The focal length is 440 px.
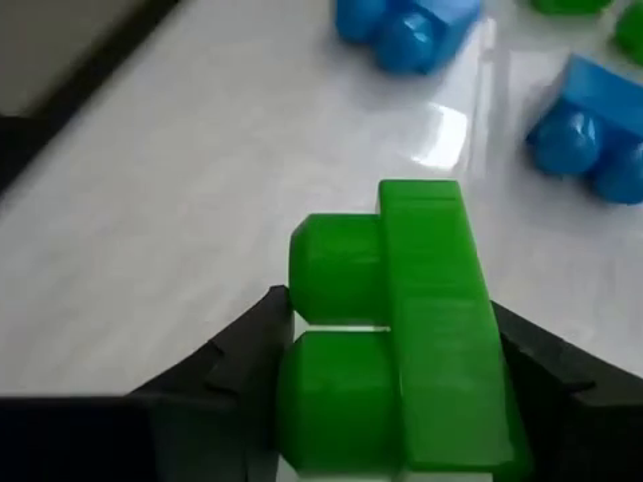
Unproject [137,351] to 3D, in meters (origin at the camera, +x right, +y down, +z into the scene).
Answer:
(-0.060, 0.036, 0.142)

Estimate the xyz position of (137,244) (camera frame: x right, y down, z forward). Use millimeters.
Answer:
(-68, 1, 160)

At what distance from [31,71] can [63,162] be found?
0.182 feet

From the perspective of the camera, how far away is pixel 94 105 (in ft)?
0.62

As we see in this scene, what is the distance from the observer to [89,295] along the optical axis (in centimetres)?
14.8

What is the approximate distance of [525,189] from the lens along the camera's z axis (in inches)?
8.23

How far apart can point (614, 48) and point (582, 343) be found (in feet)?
0.77

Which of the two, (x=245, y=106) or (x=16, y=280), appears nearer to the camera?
(x=16, y=280)

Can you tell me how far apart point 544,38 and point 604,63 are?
4.3 cm

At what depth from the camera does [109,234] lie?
0.16 meters

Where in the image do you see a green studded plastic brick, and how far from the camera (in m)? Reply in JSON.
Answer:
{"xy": [401, 340], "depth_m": 0.080}

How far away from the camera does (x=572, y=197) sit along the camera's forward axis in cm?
21.2

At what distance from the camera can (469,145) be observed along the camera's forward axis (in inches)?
8.58

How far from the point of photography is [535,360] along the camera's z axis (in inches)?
2.62

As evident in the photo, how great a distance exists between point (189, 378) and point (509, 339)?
0.05 metres

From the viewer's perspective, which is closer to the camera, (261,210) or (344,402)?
(344,402)

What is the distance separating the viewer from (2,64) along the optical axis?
0.19 m

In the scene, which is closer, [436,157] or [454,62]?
[436,157]
